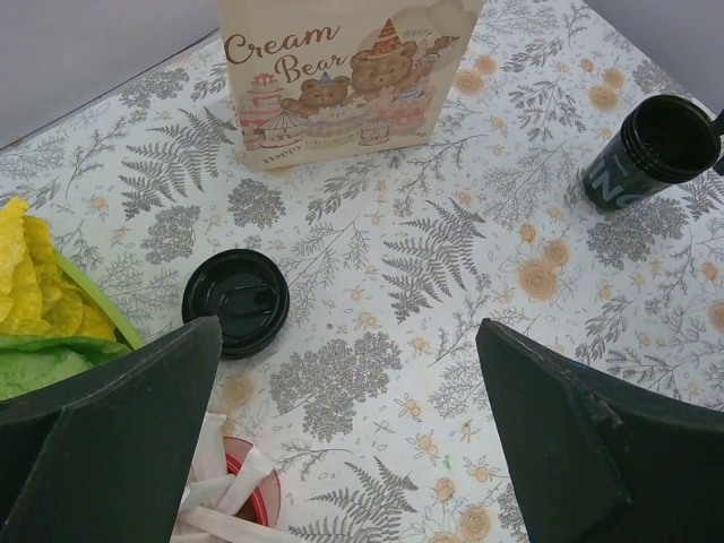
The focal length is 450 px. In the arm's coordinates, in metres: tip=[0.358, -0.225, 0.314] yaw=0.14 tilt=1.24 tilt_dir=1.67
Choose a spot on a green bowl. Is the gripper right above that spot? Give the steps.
Green bowl: pixel (127, 334)
Going straight down, the gripper lands at: (315, 403)
Offset right in the picture ≈ -0.152 m
Offset up in the picture ≈ 0.043 m
Picture right, in the arm's axes = (cos(yaw), sin(yaw)) = (cos(0.14), sin(0.14)) = (0.990, 0.140)
Picture up, in the arm's axes = (-sin(yaw), cos(yaw)) = (-0.140, 0.990)
Move = offset right × picture right + offset up × picture up = -0.152 × (0.990, 0.140) + 0.043 × (-0.140, 0.990) = (-0.157, 0.021) m
New position = tip + move = (0.358, -0.225) + (-0.157, 0.021) = (0.201, -0.204) m
Distance to move = √((-0.157)² + 0.021²) = 0.158 m
Lined up (within 0.02 m)? 0.158 ≥ 0.02, so no
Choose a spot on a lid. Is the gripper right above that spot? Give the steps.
Lid: pixel (240, 287)
Going straight down, the gripper lands at: (315, 403)
Offset right in the picture ≈ -0.073 m
Offset up in the picture ≈ 0.096 m
Picture right, in the arm's axes = (cos(yaw), sin(yaw)) = (cos(0.14), sin(0.14)) = (0.990, 0.140)
Picture up, in the arm's axes = (-sin(yaw), cos(yaw)) = (-0.140, 0.990)
Move = offset right × picture right + offset up × picture up = -0.073 × (0.990, 0.140) + 0.096 × (-0.140, 0.990) = (-0.086, 0.085) m
New position = tip + move = (0.358, -0.225) + (-0.086, 0.085) = (0.272, -0.140) m
Distance to move = √((-0.086)² + 0.085²) = 0.121 m
Lined up (within 0.02 m)? 0.121 ≥ 0.02, so no
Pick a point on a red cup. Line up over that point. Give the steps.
Red cup: pixel (263, 508)
Going straight down, the gripper lands at: (315, 403)
Offset right in the picture ≈ -0.035 m
Offset up in the picture ≈ -0.073 m
Picture right, in the arm's axes = (cos(yaw), sin(yaw)) = (cos(0.14), sin(0.14)) = (0.990, 0.140)
Picture up, in the arm's axes = (-sin(yaw), cos(yaw)) = (-0.140, 0.990)
Move = offset right × picture right + offset up × picture up = -0.035 × (0.990, 0.140) + (-0.073) × (-0.140, 0.990) = (-0.024, -0.077) m
New position = tip + move = (0.358, -0.225) + (-0.024, -0.077) = (0.334, -0.302) m
Distance to move = √((-0.024)² + (-0.077)²) = 0.081 m
Lined up before moving (within 0.02 m)? 0.081 ≥ 0.02, so no
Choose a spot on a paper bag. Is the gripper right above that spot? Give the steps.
Paper bag: pixel (335, 78)
Going straight down, the gripper lands at: (315, 403)
Offset right in the picture ≈ 0.003 m
Offset up in the picture ≈ 0.249 m
Picture right, in the arm's axes = (cos(yaw), sin(yaw)) = (cos(0.14), sin(0.14)) = (0.990, 0.140)
Picture up, in the arm's axes = (-sin(yaw), cos(yaw)) = (-0.140, 0.990)
Move = offset right × picture right + offset up × picture up = 0.003 × (0.990, 0.140) + 0.249 × (-0.140, 0.990) = (-0.032, 0.247) m
New position = tip + move = (0.358, -0.225) + (-0.032, 0.247) = (0.326, 0.022) m
Distance to move = √((-0.032)² + 0.247²) = 0.249 m
Lined up (within 0.02 m)? 0.249 ≥ 0.02, so no
